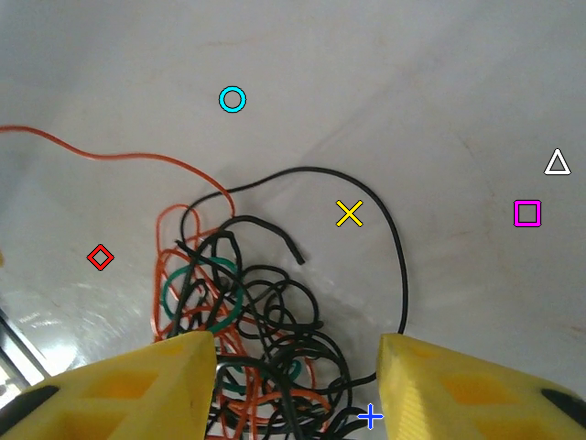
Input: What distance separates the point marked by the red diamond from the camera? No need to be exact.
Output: 21 centimeters
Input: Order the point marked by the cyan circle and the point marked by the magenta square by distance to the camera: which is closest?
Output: the point marked by the magenta square
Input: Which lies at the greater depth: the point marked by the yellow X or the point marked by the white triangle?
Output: the point marked by the yellow X
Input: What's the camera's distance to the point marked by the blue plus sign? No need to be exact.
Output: 14 centimeters
